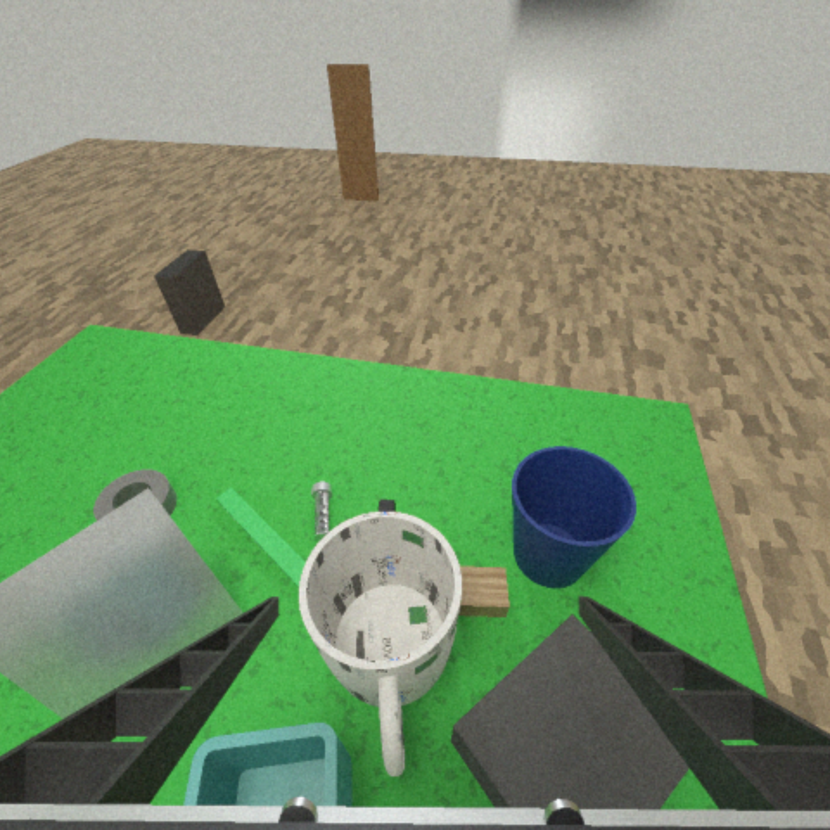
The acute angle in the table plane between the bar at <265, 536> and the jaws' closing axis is 42 deg.
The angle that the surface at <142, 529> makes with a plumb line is 19 deg.
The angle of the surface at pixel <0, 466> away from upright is 90 deg.
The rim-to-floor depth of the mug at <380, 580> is 90 millimeters.
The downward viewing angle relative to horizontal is 45 deg.
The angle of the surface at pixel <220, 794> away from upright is 0 deg.
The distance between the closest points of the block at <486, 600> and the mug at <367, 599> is 8 millimeters.
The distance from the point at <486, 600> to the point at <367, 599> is 90 millimeters.
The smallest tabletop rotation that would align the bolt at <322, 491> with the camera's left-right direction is 82 deg.
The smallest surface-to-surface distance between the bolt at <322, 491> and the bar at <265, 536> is 19 millimeters.
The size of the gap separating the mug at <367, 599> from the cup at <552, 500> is 55 millimeters.
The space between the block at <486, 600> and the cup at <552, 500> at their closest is 14 millimeters.
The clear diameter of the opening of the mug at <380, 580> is 85 millimeters.
